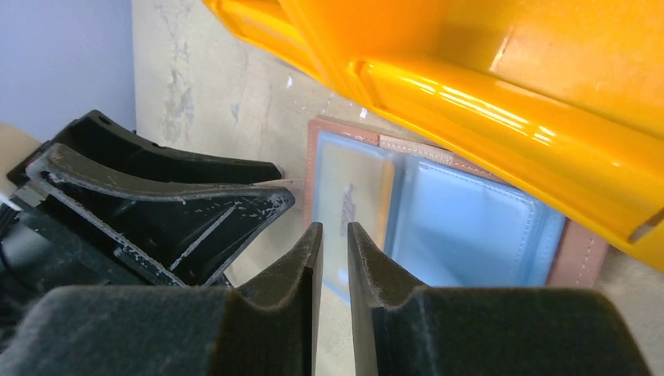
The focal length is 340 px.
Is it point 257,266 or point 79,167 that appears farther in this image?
point 257,266

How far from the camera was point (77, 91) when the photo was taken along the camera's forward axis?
20.66 inches

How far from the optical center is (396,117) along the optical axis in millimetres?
125

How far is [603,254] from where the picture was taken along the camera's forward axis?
11.2 cm

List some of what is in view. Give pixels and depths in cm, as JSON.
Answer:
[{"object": "tray", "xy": [502, 86], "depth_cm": 9.9}]

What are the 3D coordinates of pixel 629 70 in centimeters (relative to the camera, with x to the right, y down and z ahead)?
(8.6, -3.7, 9.9)

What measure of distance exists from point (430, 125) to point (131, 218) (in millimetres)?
153

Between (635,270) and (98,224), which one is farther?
(98,224)

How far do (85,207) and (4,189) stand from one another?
3.0 cm

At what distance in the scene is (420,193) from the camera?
6.39 inches

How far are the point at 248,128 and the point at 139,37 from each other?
32.6cm

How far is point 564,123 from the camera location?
83mm

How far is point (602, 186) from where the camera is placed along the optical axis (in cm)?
7.6

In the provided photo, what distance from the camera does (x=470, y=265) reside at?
148 mm

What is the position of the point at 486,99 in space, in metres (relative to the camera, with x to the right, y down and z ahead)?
(0.040, -0.026, 0.092)

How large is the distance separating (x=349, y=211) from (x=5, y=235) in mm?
178

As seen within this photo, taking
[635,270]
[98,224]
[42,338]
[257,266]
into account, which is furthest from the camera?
[257,266]

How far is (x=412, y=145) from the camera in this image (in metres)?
0.162
